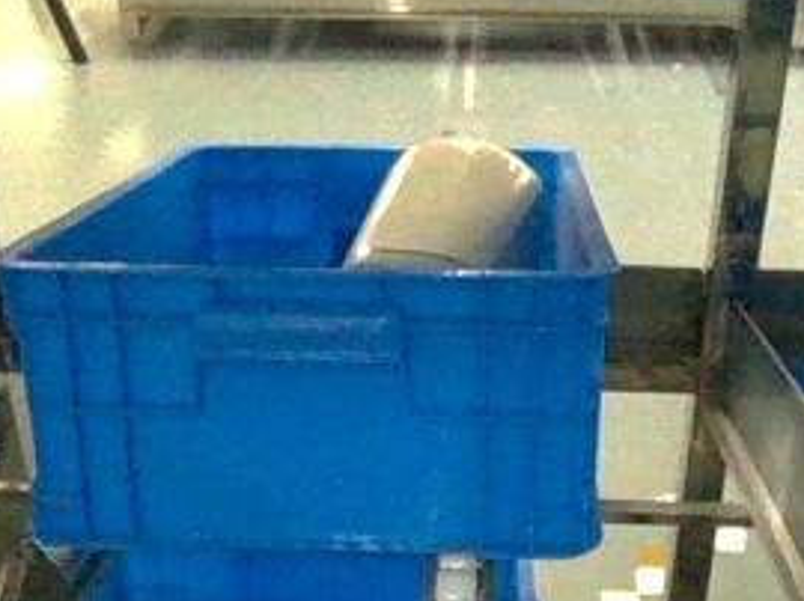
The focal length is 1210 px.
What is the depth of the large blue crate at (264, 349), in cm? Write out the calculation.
Physical span: about 30.2 cm
Opposite edges: (18, 346), (601, 355)
Span in pixels = sqrt((601 - 18)^2 + (355 - 346)^2) = 583 px
Depth = focal length * physical span / span in pixels = 1210 * 30.2 / 583 = 62.7 cm
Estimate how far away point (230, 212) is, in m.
1.004
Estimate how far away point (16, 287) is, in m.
0.613
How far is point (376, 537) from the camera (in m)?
0.660
